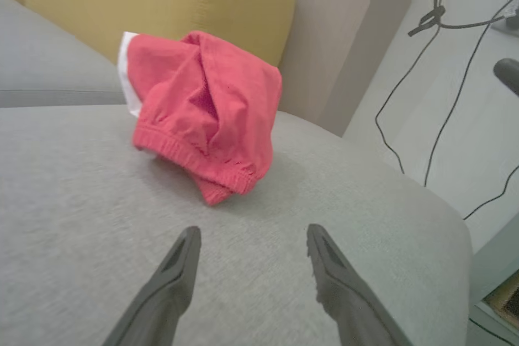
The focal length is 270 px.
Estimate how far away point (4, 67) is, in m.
0.44
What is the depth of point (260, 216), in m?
0.25
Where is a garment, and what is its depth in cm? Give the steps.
Position in the image: (233, 87)
Opposite edges: (187, 170), (205, 33)
Span in pixels = √((205 - 187)² + (170 - 33)²) = 138 px
Real span ≈ 10.7 cm
Distance from the camera = focal length × real span / span in pixels = 270 × 10.7 / 138 = 20.9 cm
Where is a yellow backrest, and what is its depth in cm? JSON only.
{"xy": [250, 22], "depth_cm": 56.8}
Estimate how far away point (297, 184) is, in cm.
32.7
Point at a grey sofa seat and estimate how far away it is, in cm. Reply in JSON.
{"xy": [46, 213], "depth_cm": 17.9}
